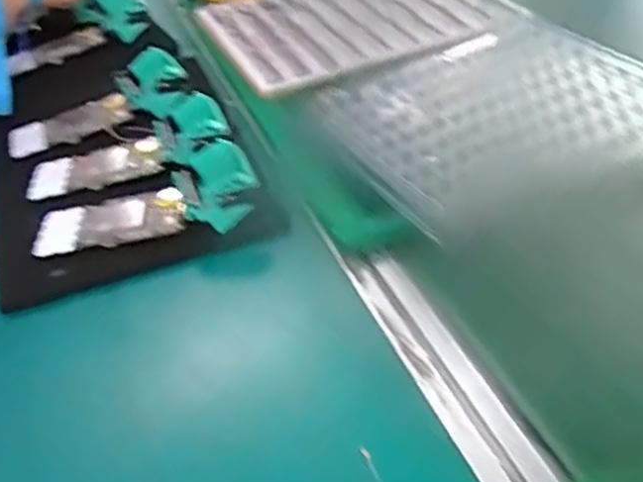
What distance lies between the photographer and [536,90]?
68.0 centimetres

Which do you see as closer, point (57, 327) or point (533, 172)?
point (57, 327)

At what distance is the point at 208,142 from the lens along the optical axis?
62.5 cm

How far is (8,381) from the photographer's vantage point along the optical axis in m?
0.508

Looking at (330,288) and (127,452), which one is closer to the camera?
(127,452)

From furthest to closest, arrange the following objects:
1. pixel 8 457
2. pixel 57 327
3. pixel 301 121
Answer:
1. pixel 301 121
2. pixel 57 327
3. pixel 8 457

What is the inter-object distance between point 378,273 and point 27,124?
17.87 inches

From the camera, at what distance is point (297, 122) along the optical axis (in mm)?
686

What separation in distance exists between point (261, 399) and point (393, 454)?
0.421ft

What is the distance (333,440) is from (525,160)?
0.936ft

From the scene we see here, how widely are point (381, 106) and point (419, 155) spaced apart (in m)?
0.089

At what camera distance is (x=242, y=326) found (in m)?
0.573

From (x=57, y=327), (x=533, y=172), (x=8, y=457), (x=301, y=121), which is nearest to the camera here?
(x=8, y=457)

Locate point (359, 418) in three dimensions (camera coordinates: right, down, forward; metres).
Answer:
(0.032, 0.154, 0.595)

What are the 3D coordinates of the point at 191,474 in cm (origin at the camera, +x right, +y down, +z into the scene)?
(-10.7, 19.4, 54.9)

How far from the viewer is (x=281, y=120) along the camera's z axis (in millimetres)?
706

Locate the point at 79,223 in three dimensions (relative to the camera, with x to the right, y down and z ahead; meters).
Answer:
(-0.216, -0.016, 0.597)

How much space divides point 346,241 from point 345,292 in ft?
0.150

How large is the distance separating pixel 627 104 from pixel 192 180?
389 mm

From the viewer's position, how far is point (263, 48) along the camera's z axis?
0.795 m

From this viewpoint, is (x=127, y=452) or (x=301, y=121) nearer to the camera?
(x=127, y=452)

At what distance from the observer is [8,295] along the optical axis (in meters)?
0.545

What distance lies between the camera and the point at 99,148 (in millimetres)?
690
